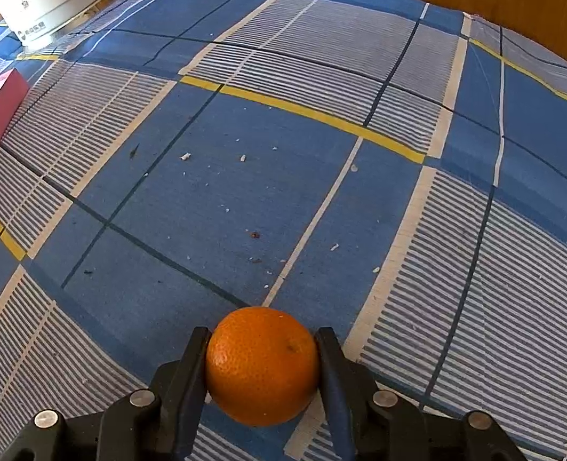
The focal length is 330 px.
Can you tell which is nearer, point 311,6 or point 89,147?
point 89,147

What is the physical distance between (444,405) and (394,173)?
0.110 m

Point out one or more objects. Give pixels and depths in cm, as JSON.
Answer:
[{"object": "checked tabletop", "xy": [323, 175], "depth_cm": 15.9}]

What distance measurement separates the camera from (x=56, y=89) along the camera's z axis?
8.66 inches

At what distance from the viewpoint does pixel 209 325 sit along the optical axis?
130 mm

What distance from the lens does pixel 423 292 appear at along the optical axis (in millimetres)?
130

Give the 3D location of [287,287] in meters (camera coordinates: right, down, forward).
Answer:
(0.002, 0.024, 0.135)

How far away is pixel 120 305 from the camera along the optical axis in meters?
0.135

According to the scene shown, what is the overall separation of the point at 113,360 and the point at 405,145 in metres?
0.179

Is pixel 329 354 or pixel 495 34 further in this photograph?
pixel 495 34

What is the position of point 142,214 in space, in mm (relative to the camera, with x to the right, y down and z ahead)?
(-72, -9, 157)

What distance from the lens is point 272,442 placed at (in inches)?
4.19

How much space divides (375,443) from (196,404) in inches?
1.98

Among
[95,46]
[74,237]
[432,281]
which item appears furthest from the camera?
[95,46]

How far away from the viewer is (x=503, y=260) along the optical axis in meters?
0.132

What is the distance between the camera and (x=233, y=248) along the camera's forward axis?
0.145 m

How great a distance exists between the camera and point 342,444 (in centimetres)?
6.9

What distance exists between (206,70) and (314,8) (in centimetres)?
12.0
